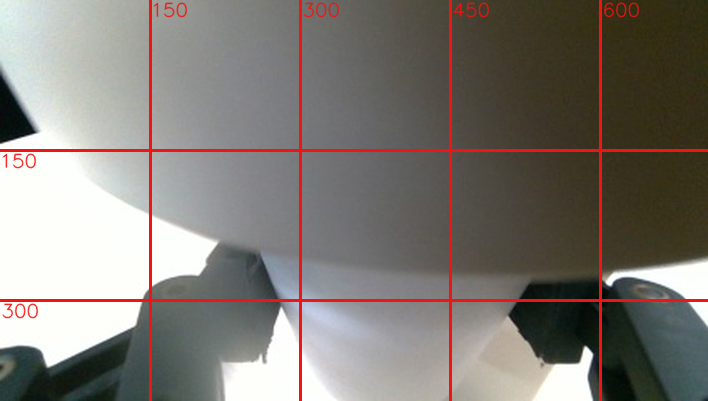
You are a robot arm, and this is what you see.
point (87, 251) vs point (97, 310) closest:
Point (97, 310).
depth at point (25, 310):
0.226 m.
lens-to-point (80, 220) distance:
0.306 m.
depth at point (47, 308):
0.227 m.
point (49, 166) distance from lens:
0.386 m.
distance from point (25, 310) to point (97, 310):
0.044 m.
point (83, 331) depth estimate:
0.213 m.
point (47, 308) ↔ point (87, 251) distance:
0.055 m.
